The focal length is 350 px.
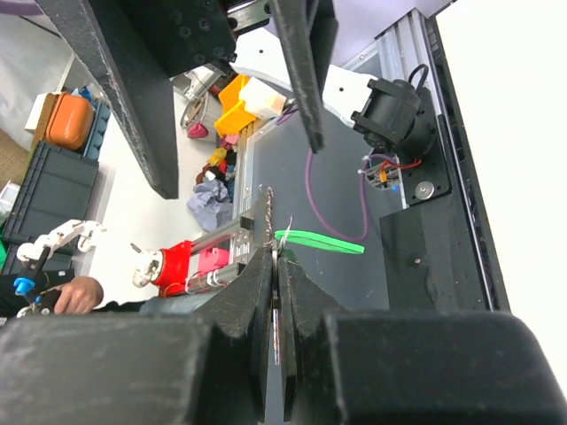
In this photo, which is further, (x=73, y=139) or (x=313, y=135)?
(x=73, y=139)

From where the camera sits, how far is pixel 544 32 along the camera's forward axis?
464 millimetres

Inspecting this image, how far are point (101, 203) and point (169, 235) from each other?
1.640 feet

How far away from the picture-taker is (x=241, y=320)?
7.4 cm

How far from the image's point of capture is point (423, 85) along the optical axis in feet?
1.917

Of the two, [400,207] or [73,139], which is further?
[73,139]

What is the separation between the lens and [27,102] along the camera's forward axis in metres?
2.429

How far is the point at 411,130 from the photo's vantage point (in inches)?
19.61

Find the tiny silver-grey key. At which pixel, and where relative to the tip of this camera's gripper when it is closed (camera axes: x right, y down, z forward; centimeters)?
(268,211), offset (-2.7, -1.9, 65.3)

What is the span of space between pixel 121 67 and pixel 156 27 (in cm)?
4.5

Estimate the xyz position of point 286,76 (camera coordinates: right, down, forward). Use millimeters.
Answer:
(7, -187, 482)

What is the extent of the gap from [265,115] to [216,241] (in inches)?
14.49

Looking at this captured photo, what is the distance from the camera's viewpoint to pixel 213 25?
0.161 m

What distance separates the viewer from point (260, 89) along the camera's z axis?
881 millimetres

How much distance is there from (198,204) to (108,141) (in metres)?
0.759

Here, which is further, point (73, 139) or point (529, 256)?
point (73, 139)

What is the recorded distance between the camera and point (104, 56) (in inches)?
4.75

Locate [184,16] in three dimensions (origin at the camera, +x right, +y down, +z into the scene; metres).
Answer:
(-0.044, -0.088, 0.156)
